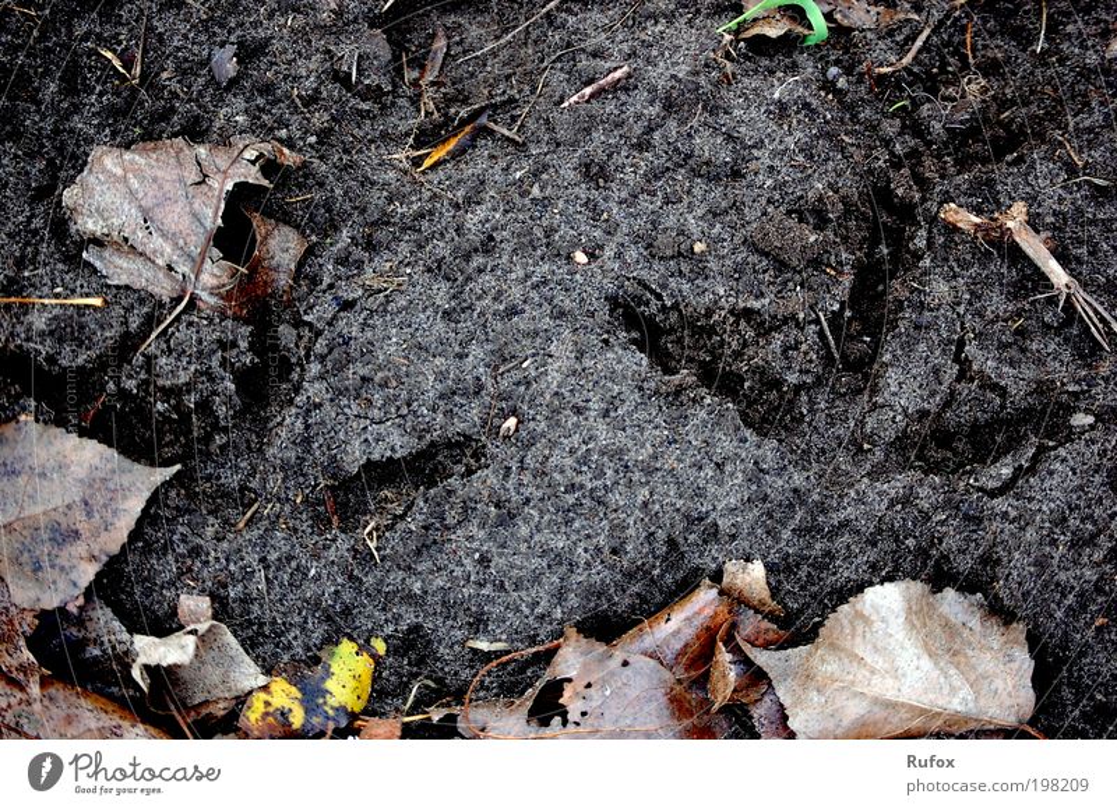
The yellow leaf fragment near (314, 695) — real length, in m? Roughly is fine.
0.04 m

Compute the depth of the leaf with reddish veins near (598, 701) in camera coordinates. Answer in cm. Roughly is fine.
29 cm

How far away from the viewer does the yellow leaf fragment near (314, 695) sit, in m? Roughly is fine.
0.30 m

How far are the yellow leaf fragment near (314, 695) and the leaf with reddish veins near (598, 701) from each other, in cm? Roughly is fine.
6 cm

